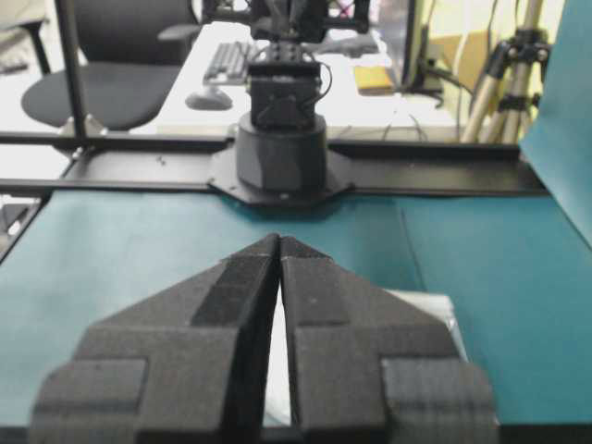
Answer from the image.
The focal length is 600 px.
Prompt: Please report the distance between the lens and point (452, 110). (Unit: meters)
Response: 1.186 meters.

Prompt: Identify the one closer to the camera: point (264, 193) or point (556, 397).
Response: Point (556, 397).

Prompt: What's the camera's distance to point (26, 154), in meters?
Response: 0.879 meters.

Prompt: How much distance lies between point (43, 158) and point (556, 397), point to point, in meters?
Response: 0.729 meters.

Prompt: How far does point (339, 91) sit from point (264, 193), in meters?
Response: 0.585 meters.

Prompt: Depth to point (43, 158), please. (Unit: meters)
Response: 0.868 meters.

